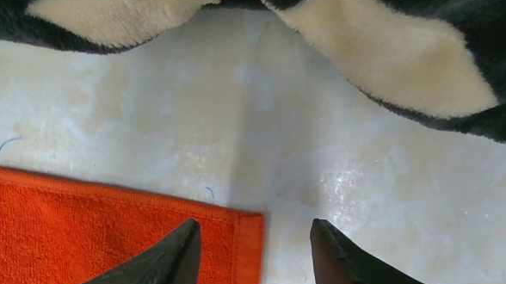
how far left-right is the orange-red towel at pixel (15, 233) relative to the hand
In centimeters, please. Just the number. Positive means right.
-12.9
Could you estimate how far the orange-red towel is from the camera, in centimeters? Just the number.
19.5
